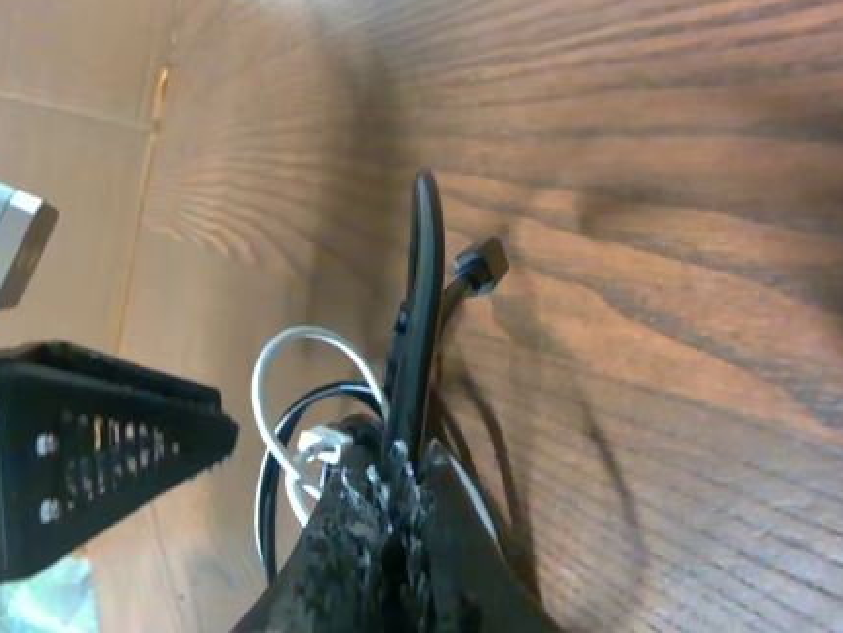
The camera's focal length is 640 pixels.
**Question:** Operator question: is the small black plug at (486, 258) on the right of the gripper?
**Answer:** yes

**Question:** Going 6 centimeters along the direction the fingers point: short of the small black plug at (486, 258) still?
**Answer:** yes

